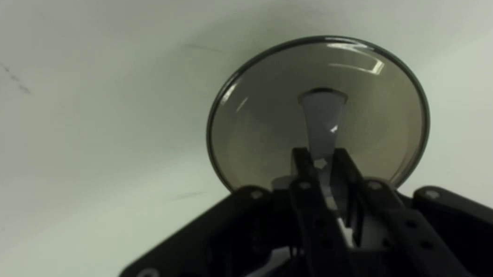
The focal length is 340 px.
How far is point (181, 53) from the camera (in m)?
0.219
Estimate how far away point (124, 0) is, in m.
0.210
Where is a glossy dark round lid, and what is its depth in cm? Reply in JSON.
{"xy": [257, 124], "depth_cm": 17.9}
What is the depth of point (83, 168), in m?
0.244
